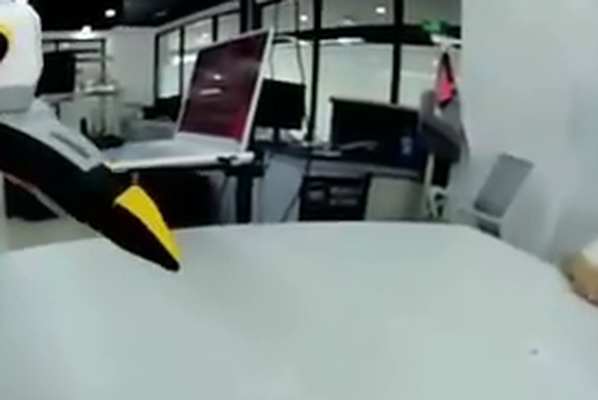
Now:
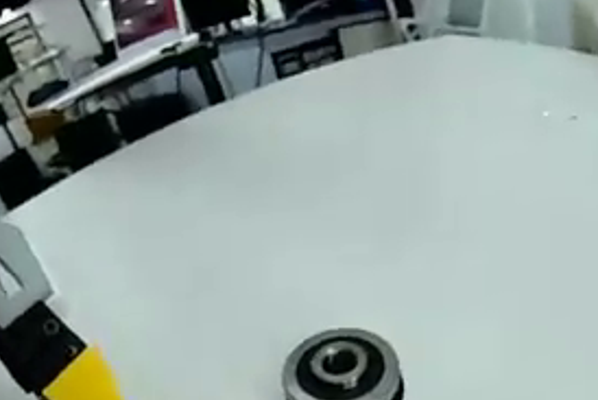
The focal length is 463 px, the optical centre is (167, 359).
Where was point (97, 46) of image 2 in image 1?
[150, 98]
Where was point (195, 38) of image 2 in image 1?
[251, 156]
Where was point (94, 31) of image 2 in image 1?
[154, 83]
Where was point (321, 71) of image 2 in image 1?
[343, 225]
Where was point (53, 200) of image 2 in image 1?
[75, 252]
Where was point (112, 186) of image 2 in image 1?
[132, 267]
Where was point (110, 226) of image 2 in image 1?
[123, 307]
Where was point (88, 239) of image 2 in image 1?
[102, 311]
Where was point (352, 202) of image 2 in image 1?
[324, 372]
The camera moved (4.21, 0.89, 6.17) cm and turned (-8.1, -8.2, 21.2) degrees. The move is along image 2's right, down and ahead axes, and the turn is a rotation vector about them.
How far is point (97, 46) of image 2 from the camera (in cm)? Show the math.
In image 1: (150, 98)
Lens distortion: too large to triangulate
Depth ≈ 424.2 cm
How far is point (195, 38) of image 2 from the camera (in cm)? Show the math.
In image 1: (251, 156)
Lens distortion: too large to triangulate
Depth ≈ 58.2 cm
